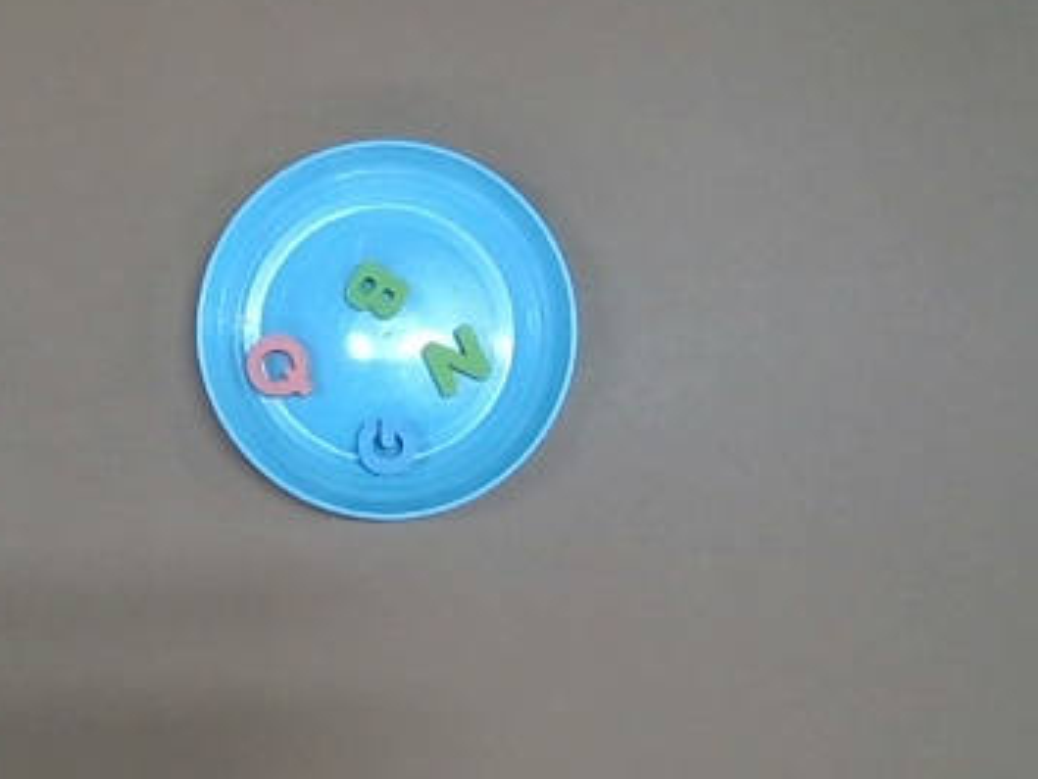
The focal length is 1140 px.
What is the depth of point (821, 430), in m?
0.620
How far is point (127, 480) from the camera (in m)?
0.613
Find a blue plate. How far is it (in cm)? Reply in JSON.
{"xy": [386, 295], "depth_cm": 61.2}
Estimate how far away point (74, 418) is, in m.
0.614
